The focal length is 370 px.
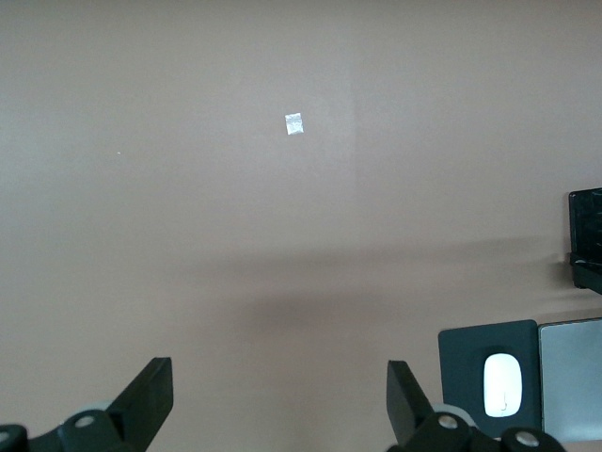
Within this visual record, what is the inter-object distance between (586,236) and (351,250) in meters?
0.369

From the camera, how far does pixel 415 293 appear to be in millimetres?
591

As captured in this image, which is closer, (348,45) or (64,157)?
(348,45)

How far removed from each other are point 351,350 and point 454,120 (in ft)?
1.318

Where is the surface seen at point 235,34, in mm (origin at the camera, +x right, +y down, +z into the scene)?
(-102, -293, 543)

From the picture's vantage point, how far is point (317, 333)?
23.81 inches

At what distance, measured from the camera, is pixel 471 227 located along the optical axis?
0.574 metres

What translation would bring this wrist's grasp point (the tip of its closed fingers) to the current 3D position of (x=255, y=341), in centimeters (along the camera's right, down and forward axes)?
(-7.1, 12.4, 44.6)

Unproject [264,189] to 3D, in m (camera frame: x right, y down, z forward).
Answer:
(-0.062, -0.064, 0.576)

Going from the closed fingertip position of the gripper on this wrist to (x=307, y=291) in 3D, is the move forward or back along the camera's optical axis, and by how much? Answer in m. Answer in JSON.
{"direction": "forward", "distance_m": 0.431}

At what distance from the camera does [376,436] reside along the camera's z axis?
2.060 feet

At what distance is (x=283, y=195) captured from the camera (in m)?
0.576

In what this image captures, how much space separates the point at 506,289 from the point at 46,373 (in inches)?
31.18

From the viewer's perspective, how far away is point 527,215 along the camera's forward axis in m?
0.569

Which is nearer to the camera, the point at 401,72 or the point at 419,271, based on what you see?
the point at 401,72

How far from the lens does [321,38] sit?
54.0 centimetres

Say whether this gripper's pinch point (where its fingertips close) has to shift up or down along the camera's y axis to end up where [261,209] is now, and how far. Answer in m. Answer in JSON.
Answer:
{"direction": "up", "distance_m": 0.095}

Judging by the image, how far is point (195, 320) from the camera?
23.93 inches

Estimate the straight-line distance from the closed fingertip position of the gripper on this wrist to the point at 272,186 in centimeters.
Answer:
43.2

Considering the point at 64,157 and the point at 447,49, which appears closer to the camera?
the point at 447,49

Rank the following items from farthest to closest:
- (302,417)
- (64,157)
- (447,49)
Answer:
(302,417)
(64,157)
(447,49)

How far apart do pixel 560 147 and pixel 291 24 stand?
449mm

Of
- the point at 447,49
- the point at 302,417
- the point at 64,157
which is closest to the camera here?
the point at 447,49

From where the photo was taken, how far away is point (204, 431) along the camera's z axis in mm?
636

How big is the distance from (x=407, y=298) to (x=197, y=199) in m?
0.376

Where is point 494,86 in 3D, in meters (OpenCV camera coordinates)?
(0.286, -0.216, 0.543)

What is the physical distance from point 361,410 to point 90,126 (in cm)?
64.3
